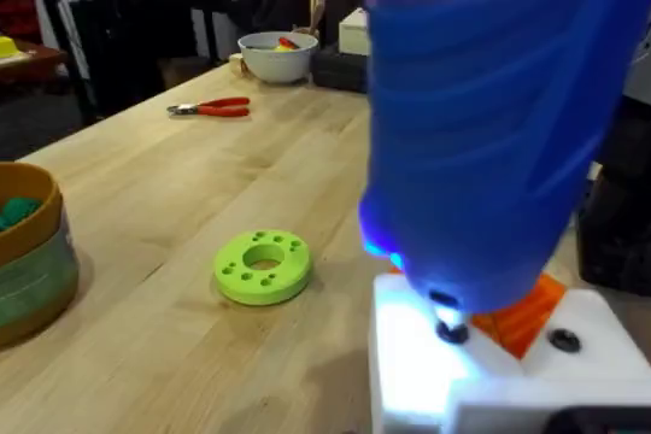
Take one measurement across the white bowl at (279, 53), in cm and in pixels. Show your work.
Actual size ≈ 12.3 cm
Edge pixels: (242, 57), (310, 57)
Size in pixels = 310 − 242 = 68 px
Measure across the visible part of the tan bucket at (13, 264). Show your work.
Actual size ≈ 14.5 cm
Edge pixels: (25, 164), (25, 338)
Size in pixels = 338 − 164 = 174 px
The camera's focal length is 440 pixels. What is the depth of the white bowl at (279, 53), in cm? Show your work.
Depth = focal length × actual size ÷ size in pixels = 440 × 12.3 ÷ 68 = 79.6 cm
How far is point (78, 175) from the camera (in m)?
0.555
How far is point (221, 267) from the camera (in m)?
0.390
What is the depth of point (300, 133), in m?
0.674
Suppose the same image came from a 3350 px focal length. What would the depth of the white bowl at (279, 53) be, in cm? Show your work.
Depth = focal length × actual size ÷ size in pixels = 3350 × 12.3 ÷ 68 = 606.0 cm
